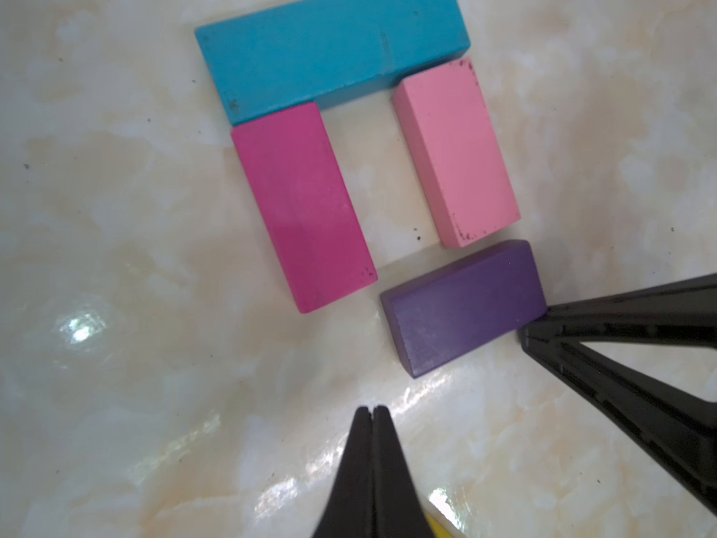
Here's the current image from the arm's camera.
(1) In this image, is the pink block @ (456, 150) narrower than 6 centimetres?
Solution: Yes.
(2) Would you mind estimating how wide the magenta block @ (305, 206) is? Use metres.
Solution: Something like 0.028 metres.
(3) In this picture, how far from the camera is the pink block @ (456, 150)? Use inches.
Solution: 4.6 inches from the camera.
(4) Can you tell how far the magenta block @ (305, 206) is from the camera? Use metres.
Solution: That's 0.105 metres.
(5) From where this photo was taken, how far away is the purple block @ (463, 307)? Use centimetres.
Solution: 11.9 centimetres.
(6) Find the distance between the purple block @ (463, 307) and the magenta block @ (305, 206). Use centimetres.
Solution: roughly 6.6 centimetres
